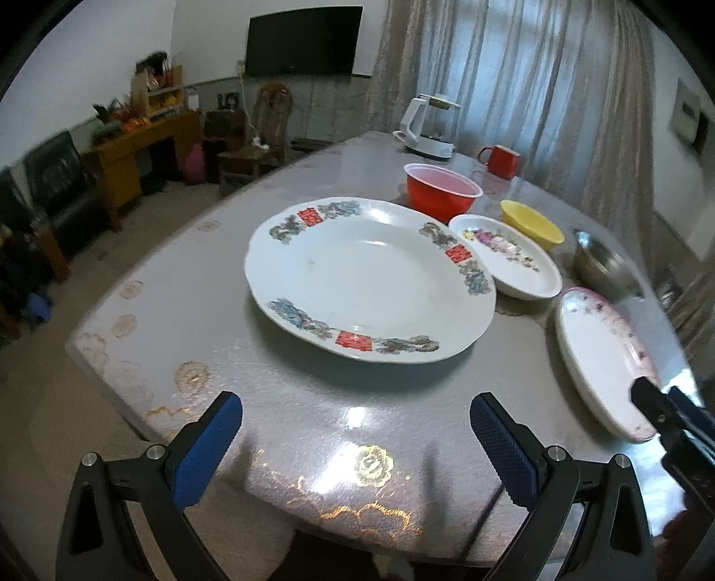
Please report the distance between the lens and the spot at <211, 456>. 0.075 metres
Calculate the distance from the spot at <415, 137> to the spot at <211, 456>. 0.730 metres
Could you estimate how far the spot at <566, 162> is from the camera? 1.222 metres
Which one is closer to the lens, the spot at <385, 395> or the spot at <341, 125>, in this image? The spot at <385, 395>
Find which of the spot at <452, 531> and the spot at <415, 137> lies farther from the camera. The spot at <415, 137>
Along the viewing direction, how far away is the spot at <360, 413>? 0.162 metres
